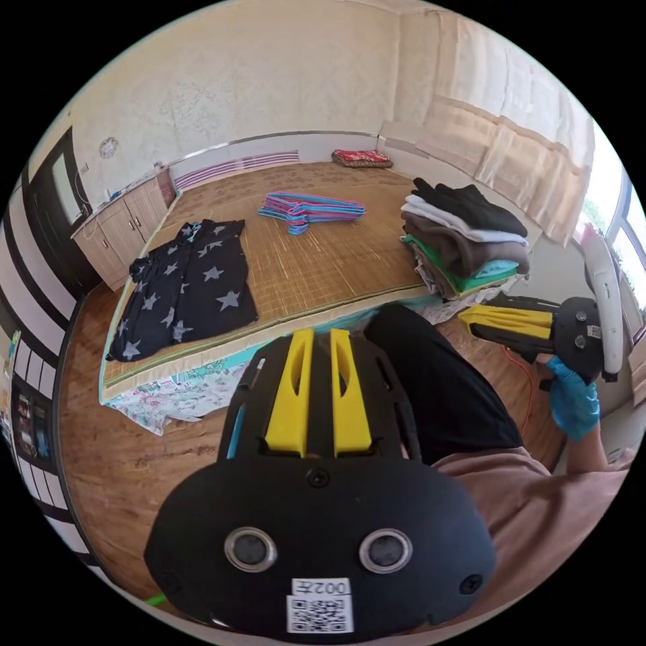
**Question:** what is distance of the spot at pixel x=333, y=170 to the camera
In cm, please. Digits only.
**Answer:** 174.4

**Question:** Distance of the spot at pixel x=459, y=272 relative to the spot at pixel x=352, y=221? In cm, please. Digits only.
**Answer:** 70.6

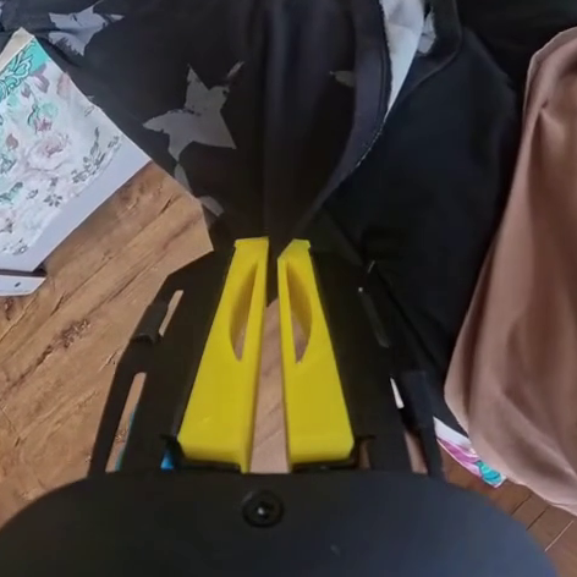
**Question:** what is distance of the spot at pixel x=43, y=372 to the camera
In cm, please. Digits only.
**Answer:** 100.1

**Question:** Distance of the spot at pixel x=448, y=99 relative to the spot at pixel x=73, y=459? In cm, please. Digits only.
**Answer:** 139.6

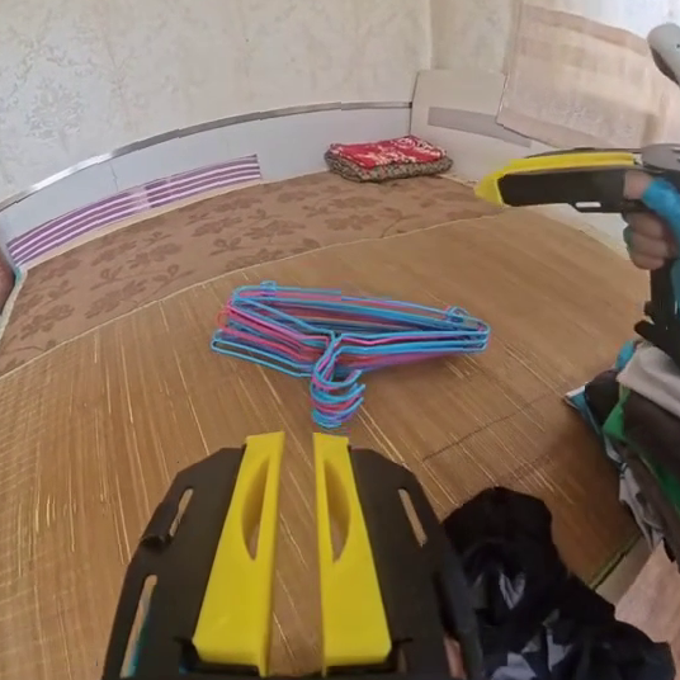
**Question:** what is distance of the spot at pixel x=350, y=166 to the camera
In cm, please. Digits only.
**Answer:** 223.3

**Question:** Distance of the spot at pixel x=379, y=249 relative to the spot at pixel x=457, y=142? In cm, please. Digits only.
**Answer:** 158.5

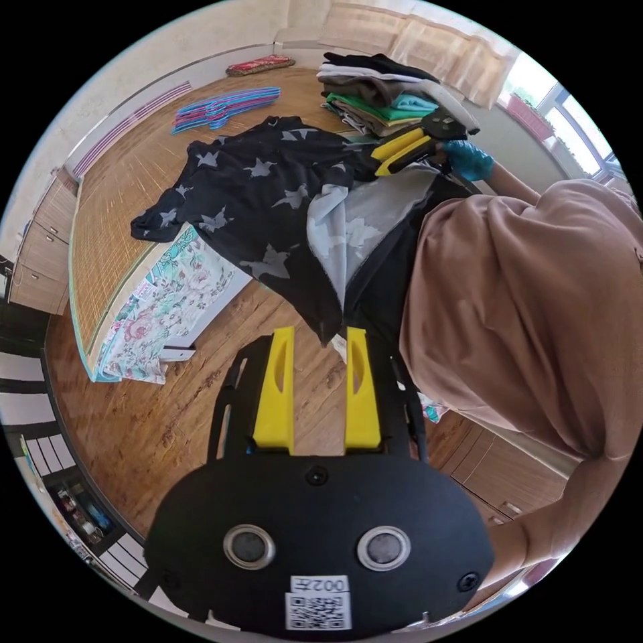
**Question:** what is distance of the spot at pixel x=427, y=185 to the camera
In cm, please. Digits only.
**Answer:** 33.3

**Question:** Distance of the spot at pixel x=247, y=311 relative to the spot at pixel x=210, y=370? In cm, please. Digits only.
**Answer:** 44.0

